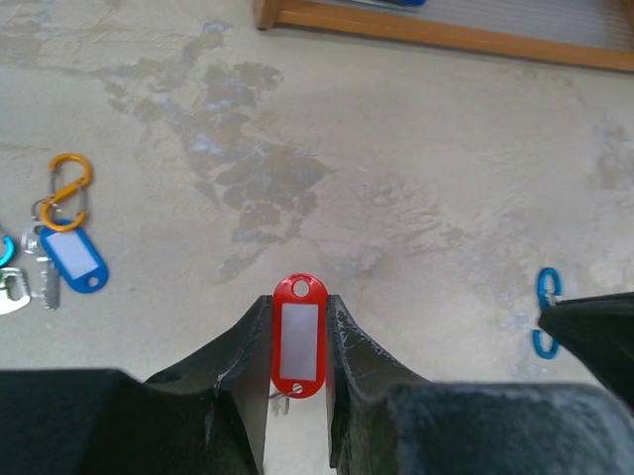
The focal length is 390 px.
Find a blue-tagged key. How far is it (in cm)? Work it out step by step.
Position in the image: (80, 264)
Edge pixels: (58, 231), (97, 290)
Size in the image = √((97 - 58)² + (290 - 231)²) = 71 px
True size ≈ 4.2 cm
Distance from the camera = focal length · true size / size in the image = 390 · 4.2 / 71 = 23.1 cm
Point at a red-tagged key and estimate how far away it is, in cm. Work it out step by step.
Position in the image: (298, 311)
Edge pixels: (298, 398), (300, 273)
Size in the image = √((300 - 298)² + (398 - 273)²) = 125 px
True size ≈ 4.9 cm
Distance from the camera = focal length · true size / size in the image = 390 · 4.9 / 125 = 15.3 cm
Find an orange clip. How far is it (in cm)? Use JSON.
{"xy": [77, 187], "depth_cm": 23.5}
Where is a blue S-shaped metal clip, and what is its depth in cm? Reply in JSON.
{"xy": [547, 272], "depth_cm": 34.1}
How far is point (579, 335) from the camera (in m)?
0.19
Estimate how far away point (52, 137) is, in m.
0.24
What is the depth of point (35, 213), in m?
0.23
